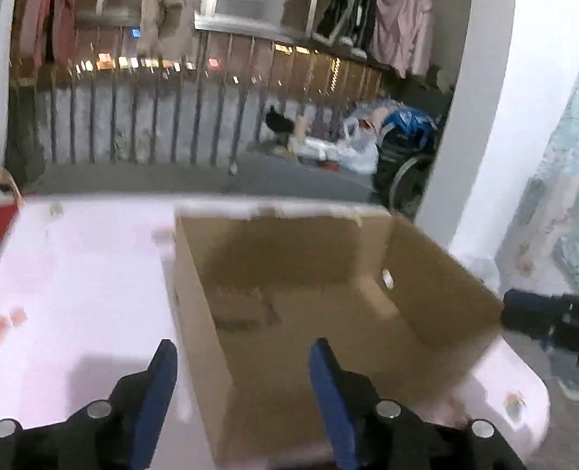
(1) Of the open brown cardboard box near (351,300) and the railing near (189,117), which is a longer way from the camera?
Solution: the railing
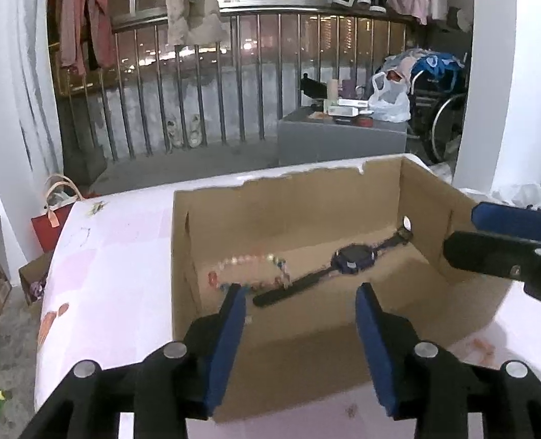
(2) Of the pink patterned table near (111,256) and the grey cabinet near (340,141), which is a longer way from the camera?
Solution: the grey cabinet
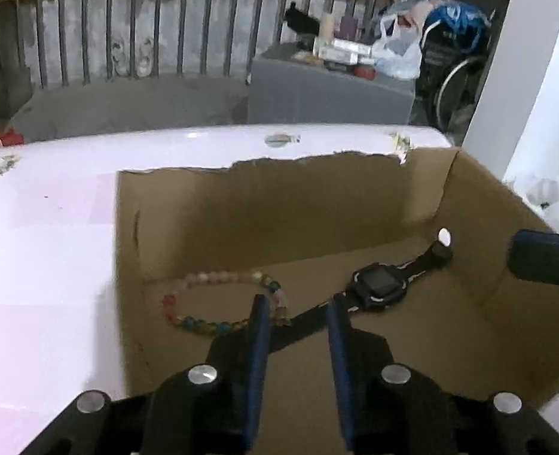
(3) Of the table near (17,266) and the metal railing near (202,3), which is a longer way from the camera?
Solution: the metal railing
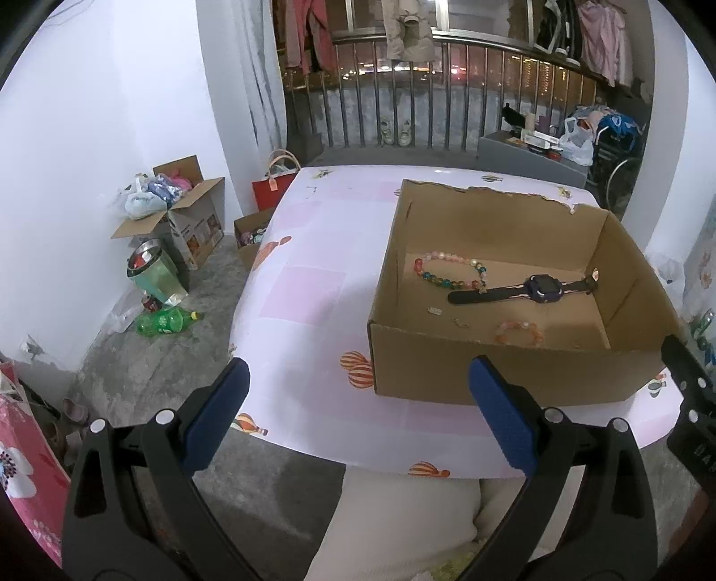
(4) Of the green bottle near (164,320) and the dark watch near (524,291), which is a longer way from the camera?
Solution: the green bottle
